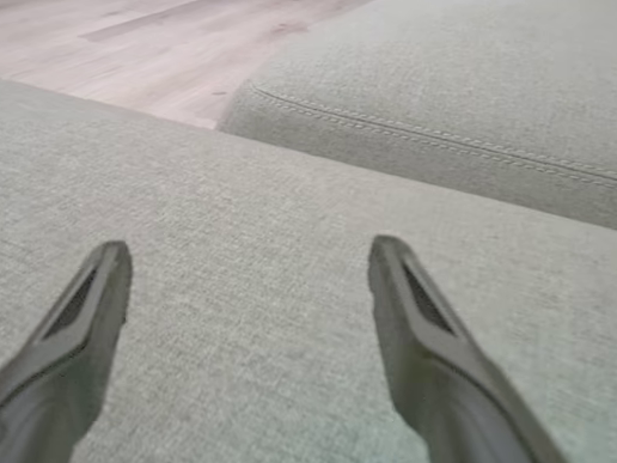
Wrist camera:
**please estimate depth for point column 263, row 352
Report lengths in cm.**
approximately 14.0 cm

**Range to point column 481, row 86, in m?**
approximately 0.432 m

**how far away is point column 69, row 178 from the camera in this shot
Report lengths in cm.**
approximately 20.7 cm

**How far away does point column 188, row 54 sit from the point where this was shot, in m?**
approximately 1.583 m

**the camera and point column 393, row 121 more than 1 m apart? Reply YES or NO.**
NO

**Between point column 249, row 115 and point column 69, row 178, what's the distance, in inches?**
approximately 10.3 in

